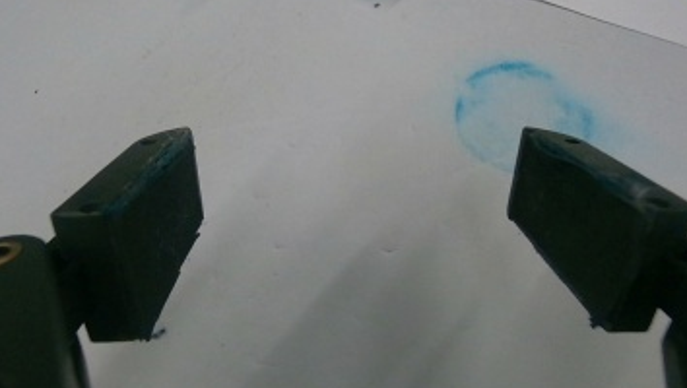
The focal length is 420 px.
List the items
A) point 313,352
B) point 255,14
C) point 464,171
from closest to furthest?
point 313,352 < point 464,171 < point 255,14

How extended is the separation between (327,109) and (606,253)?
113 millimetres

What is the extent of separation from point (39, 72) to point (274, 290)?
0.173 meters

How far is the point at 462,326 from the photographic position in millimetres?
121

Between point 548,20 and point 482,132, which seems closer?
point 482,132

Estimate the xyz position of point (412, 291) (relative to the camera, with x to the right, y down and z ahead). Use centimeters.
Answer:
(2.1, 2.9, 12.8)

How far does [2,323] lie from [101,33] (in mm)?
203

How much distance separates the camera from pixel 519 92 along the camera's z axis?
156 millimetres

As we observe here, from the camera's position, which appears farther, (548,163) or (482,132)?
(482,132)

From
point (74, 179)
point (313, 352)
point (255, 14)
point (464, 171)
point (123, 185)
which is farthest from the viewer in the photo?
point (255, 14)

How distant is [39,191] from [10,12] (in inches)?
5.55

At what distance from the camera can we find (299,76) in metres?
0.176

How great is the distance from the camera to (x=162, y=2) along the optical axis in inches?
8.49

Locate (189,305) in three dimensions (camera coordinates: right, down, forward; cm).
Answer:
(-5.0, 3.6, 13.6)

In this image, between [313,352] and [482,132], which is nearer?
[313,352]

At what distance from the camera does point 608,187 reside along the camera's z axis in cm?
7.4

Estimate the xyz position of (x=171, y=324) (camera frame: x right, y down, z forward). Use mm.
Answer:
(-55, 42, 133)

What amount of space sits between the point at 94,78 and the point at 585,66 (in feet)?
0.697

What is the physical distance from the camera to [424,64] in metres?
0.169

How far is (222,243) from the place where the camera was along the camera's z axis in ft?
0.474

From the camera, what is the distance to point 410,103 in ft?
0.528

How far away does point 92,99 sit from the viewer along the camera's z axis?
18.8cm
